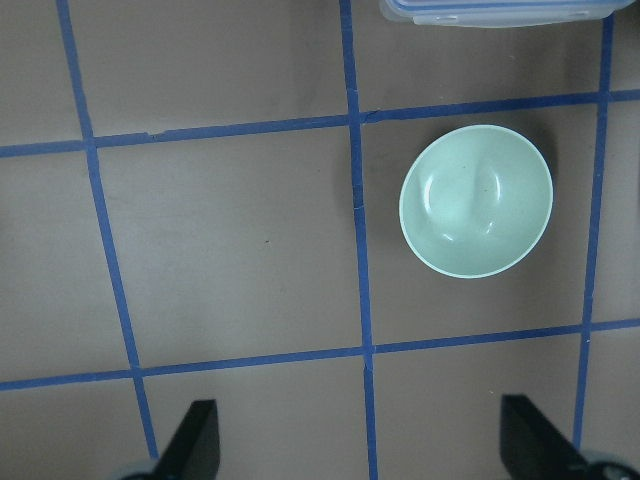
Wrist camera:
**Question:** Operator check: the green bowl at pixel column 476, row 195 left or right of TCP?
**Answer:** Right.

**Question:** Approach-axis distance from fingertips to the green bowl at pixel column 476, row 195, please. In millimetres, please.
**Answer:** 302 millimetres.

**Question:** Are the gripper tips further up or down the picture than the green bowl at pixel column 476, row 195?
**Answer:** Down.

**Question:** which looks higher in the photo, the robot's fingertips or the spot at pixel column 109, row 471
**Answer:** The robot's fingertips.

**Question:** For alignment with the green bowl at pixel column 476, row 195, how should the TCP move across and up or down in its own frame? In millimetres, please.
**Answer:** Right 137 millimetres, up 68 millimetres.

